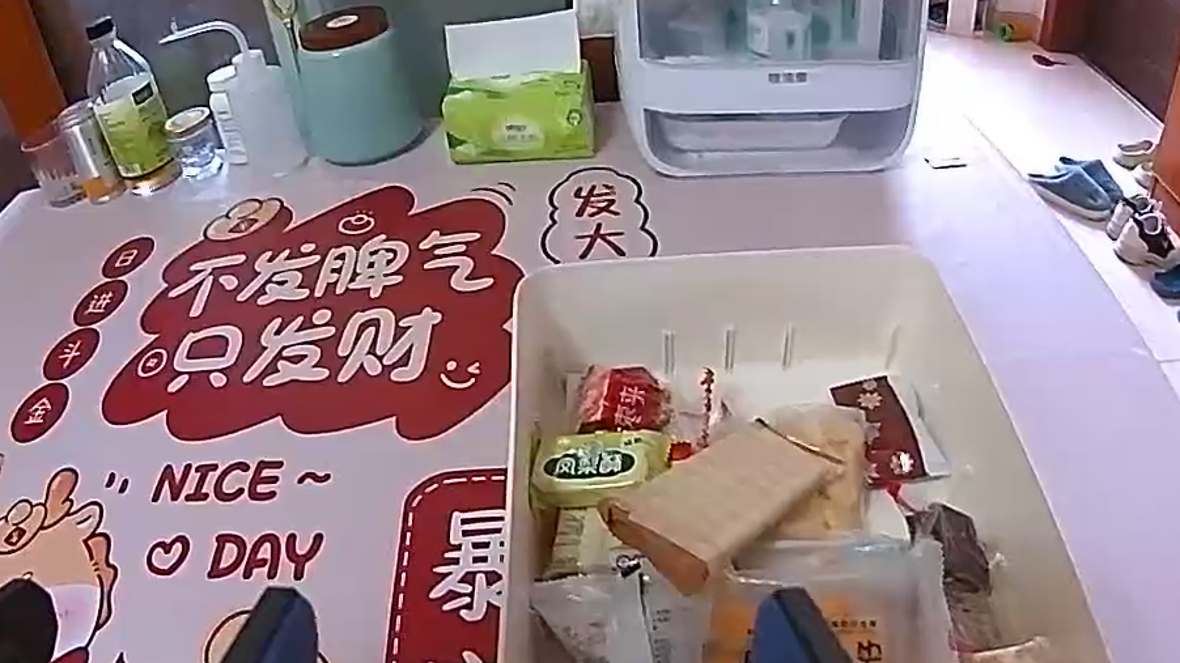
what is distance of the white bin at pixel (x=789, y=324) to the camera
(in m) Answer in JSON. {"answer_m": 0.461}
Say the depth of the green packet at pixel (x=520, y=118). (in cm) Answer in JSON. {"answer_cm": 66.8}
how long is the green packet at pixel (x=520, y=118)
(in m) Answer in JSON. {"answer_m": 0.130}
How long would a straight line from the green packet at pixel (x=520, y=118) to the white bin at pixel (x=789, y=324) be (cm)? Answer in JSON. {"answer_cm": 33.0}
